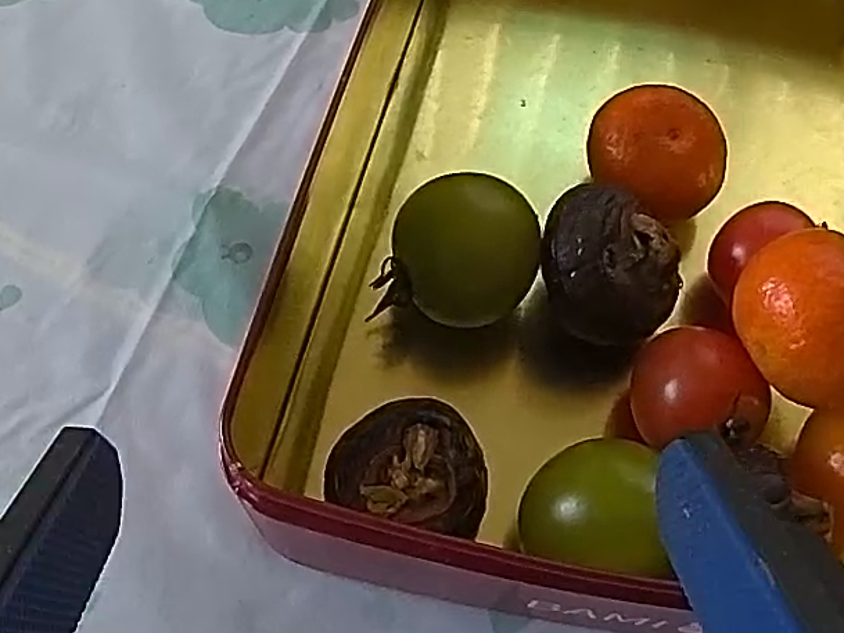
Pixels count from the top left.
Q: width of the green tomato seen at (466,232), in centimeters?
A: 3.3 cm
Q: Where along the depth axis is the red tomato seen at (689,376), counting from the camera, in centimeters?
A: 17.2 cm
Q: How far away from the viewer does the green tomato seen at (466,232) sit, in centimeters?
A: 19.1 cm
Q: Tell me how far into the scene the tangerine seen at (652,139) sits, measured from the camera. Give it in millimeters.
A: 211 mm
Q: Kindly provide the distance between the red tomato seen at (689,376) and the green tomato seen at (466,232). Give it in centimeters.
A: 5.9 cm
